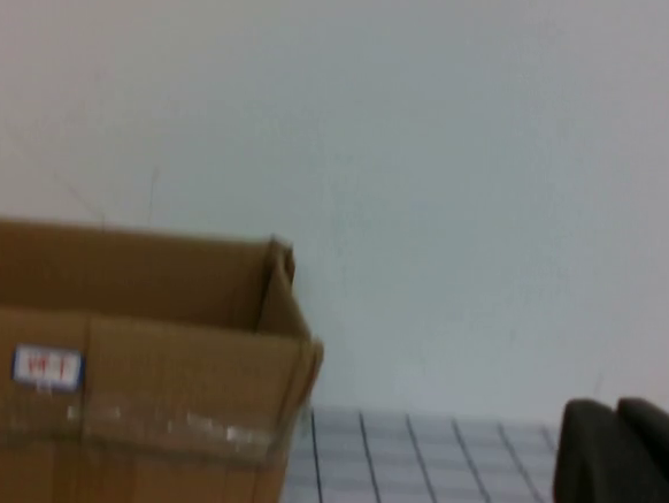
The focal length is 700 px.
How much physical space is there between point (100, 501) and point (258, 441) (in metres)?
0.113

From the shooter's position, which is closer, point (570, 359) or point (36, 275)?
point (36, 275)

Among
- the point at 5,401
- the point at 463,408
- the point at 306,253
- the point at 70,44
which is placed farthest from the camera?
the point at 463,408

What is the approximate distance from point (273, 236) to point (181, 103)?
139mm

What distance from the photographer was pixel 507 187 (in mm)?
632

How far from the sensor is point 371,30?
57.9 centimetres

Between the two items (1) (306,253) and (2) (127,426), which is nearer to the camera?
(2) (127,426)

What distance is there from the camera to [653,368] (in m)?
0.712

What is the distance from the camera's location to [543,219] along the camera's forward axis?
25.37 inches

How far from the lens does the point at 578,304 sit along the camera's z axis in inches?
26.68

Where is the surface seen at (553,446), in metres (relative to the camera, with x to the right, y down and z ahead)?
(0.221, 0.196, 0.705)

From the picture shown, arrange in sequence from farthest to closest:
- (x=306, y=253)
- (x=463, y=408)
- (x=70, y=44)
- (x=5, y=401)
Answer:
(x=463, y=408), (x=306, y=253), (x=70, y=44), (x=5, y=401)

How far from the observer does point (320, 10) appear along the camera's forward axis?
57.1cm

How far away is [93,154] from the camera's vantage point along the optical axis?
1.932 feet

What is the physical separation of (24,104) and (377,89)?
0.288 m

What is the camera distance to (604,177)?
0.637 m

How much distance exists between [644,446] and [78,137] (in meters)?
0.562

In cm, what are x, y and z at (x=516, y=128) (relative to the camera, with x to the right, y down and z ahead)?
(15.9, -10.8, 61.5)

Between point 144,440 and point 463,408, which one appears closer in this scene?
point 144,440

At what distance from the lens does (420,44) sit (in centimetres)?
58.5

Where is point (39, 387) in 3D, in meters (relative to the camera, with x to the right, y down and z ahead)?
(-0.174, 0.080, 0.413)

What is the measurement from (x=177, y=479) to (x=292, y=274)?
201 mm

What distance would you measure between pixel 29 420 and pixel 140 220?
0.756ft
